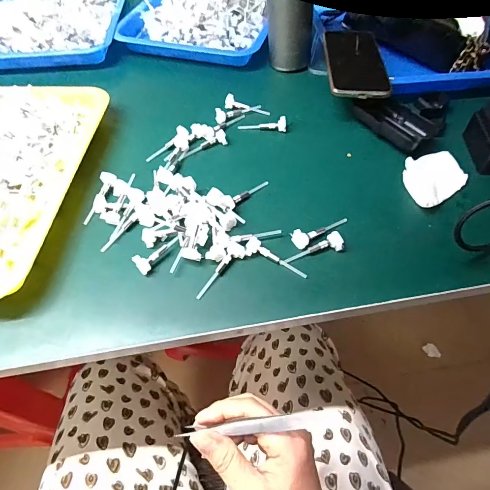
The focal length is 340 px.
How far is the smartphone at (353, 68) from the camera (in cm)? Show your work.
Edges: (357, 31), (357, 98)
Physical size across the view ~ 9.4 cm
Size in pixels = 98 - 31 = 67 px
Distance = focal length * physical size / size in pixels = 340 * 9.4 / 67 = 47.7 cm
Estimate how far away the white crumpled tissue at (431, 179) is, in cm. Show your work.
Edges: (407, 192), (454, 157)
Physical size across the view ~ 6.6 cm
Size in pixels = sqrt((454 - 407)**2 + (192 - 157)**2) = 59 px
Distance = focal length * physical size / size in pixels = 340 * 6.6 / 59 = 38.0 cm
